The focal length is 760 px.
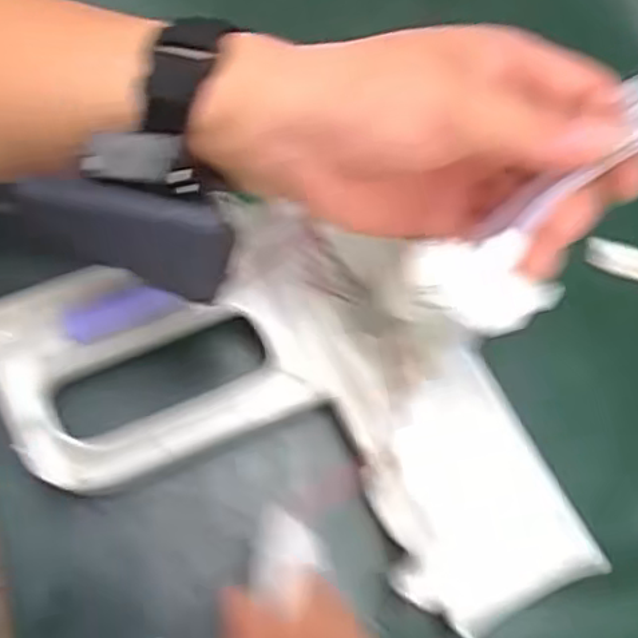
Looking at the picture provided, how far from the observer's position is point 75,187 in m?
0.244

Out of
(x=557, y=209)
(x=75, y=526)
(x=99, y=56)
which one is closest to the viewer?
(x=557, y=209)

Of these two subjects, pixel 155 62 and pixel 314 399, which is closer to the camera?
pixel 155 62

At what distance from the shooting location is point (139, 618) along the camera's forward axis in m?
0.313

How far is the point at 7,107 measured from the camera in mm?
256

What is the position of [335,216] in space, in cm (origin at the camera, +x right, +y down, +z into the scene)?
(0.6, -3.6, 26.9)

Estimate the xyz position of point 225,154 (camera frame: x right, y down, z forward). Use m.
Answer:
(-0.032, -0.056, 0.256)

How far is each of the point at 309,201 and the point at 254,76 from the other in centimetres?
4.5

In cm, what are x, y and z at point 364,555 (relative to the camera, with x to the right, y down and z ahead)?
(1.9, 9.9, 32.4)

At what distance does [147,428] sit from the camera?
305 mm

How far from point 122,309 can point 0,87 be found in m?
0.100

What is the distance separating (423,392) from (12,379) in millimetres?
169

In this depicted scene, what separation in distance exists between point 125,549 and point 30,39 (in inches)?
7.94

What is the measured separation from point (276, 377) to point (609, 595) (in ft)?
0.560

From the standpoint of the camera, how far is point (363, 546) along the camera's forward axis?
0.325 meters

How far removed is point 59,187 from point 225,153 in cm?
5.5

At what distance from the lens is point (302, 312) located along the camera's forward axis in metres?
0.337

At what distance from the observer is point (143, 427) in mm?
305

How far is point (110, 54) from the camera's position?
25.3cm

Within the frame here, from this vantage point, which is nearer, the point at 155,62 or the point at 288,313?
the point at 155,62

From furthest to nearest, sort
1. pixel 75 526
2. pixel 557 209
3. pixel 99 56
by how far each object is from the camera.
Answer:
pixel 75 526 > pixel 99 56 > pixel 557 209

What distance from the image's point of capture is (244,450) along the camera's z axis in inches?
13.25
